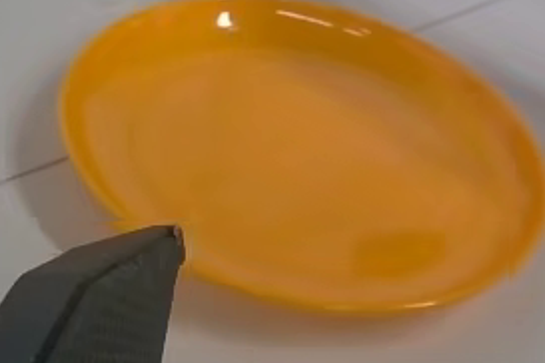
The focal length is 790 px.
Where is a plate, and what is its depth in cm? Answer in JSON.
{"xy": [304, 148], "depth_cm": 33.9}
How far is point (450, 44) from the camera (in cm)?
46.1
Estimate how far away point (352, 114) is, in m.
0.37
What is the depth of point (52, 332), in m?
0.07
